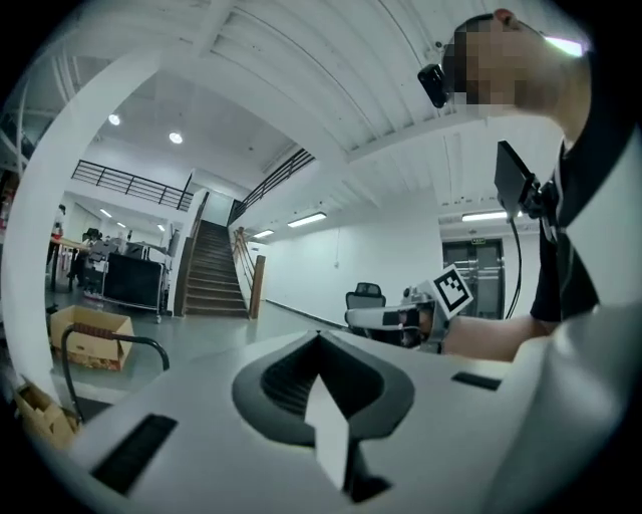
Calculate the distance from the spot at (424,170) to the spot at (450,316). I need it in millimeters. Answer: Approximately 2535 millimeters.
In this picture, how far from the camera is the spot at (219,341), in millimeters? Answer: Roughly 1502 millimeters from the viewpoint.
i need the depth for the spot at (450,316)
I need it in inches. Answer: About 6.2 inches from the camera.
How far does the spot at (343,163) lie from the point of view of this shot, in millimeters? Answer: That's 1748 millimeters.
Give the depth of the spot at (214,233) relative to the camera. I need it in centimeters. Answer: It's roughly 493.0 centimeters from the lens.
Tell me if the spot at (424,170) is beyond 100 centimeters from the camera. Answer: yes
